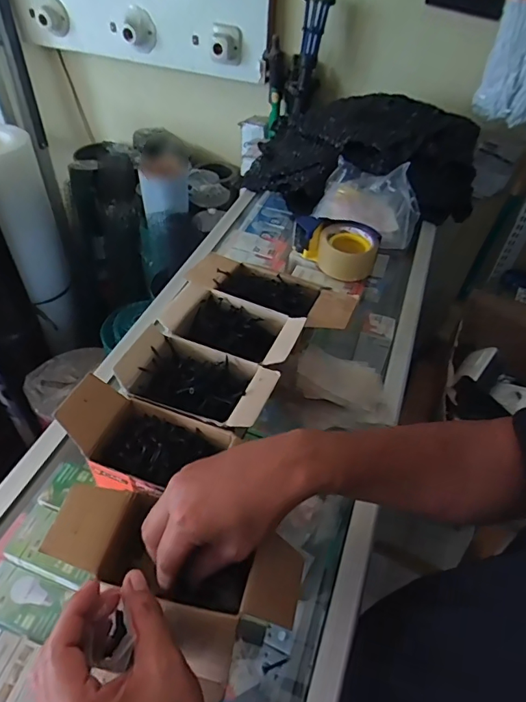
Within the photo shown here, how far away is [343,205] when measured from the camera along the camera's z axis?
929 mm

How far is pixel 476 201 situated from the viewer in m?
1.393

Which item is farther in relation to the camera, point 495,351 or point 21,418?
point 21,418

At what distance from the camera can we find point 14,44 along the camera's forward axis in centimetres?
151.6

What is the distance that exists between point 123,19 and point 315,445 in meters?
1.512

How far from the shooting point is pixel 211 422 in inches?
18.76

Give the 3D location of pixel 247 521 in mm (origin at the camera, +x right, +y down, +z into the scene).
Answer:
(-11, 124, 340)

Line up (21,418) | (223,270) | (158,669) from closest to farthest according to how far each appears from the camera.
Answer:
(158,669), (223,270), (21,418)

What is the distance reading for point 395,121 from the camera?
1.004m

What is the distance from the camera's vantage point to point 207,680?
38.5 cm

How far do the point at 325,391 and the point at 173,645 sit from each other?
31.7 cm

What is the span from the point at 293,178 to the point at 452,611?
2.786ft

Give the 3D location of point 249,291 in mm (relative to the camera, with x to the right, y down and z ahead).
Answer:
(-19, -81, 639)

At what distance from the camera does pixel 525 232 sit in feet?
4.437

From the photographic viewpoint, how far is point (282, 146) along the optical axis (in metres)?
1.081

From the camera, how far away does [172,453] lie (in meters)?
0.459

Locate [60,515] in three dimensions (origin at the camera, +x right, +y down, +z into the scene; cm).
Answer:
(-16.8, 13.6, 38.7)

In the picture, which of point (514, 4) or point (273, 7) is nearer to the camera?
point (514, 4)

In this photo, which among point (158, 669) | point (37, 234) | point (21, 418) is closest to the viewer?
point (158, 669)

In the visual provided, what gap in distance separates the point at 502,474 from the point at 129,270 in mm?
1353

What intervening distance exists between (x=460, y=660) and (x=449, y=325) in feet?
4.296

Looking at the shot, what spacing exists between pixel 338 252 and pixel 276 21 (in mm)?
946
